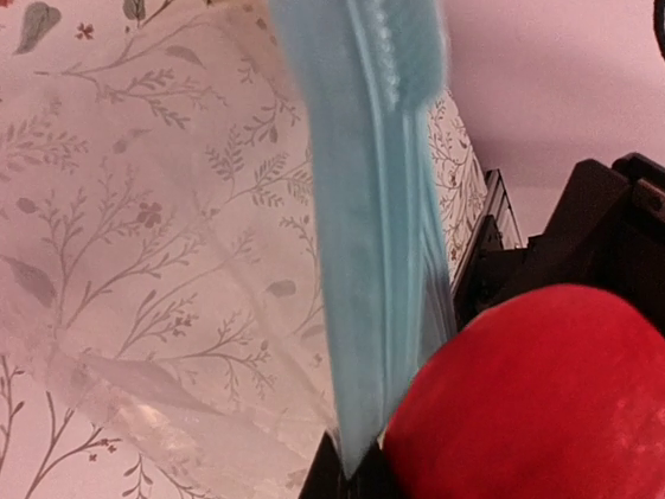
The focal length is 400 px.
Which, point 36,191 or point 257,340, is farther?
point 257,340

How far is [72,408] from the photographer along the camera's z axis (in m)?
0.144

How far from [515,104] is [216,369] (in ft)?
1.758

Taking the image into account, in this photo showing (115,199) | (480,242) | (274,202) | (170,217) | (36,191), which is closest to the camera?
(36,191)

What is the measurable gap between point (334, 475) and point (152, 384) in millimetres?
138

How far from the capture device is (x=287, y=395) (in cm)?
24.0

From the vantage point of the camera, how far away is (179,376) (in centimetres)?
18.8

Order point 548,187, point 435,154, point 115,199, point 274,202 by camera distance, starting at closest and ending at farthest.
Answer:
point 115,199
point 274,202
point 435,154
point 548,187

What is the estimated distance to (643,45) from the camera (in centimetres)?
37.9

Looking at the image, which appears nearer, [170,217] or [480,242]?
[170,217]

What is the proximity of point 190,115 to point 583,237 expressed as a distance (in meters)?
0.198

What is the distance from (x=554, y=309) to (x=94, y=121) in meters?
0.197

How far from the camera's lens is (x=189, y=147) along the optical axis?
205 mm

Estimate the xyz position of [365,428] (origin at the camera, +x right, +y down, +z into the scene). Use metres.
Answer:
(0.007, 0.040, 0.084)

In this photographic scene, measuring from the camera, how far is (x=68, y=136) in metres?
0.154

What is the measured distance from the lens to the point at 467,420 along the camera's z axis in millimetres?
63

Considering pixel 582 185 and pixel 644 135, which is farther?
pixel 644 135

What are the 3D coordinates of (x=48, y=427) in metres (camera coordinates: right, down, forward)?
(-0.123, 0.077, 0.134)

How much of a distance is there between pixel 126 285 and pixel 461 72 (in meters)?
0.532

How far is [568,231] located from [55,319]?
197 millimetres

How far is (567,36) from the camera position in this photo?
42.9cm

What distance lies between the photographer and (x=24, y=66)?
0.445 feet

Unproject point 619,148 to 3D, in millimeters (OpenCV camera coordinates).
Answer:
(438, -151, 497)
